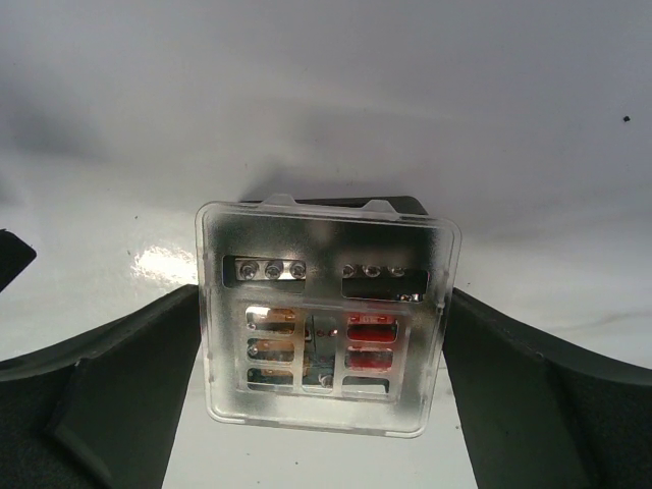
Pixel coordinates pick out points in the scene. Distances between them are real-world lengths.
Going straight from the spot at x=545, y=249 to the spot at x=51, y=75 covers 9 inches.
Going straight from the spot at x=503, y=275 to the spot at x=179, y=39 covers 7 inches.
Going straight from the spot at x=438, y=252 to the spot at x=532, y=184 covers 3 inches.
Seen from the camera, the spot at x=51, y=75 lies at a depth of 7 inches.
